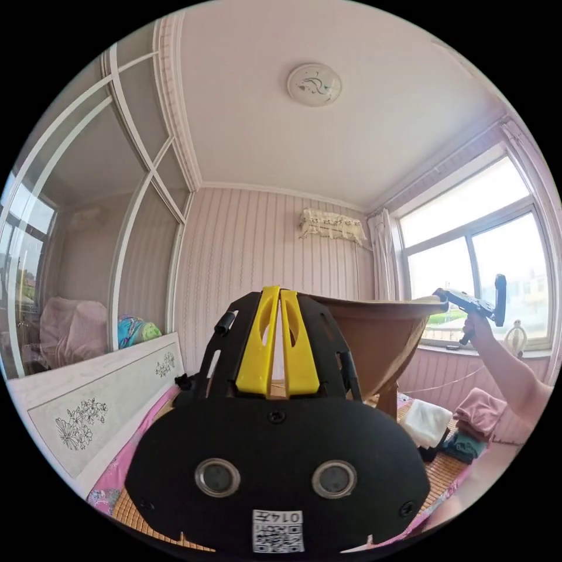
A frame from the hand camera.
1. Please tell me the depth of the point at (235,263) as seen from the camera. Report lengths in metres.
2.03 meters
2. Check whether the point at (377,229) lies at a greater depth than the point at (387,180).
yes
3. Please report the distance between the lens and the point at (278,199). Report lengths in metres.
2.23 meters
4. distance the point at (377,229) and the point at (379,200)
Report lengths in metres.
0.50 meters
5. What distance separates the point at (272,226) from the camera in metres?
2.18 meters
6. Need depth of the point at (245,230) from the camera. Report lengths in metres.
2.09 meters
7. From the point at (245,230), how far is the point at (278,199) in metres?
0.70 meters
8. Find the distance between the point at (379,200) and the camera. Report lengths in metres.
2.27 meters
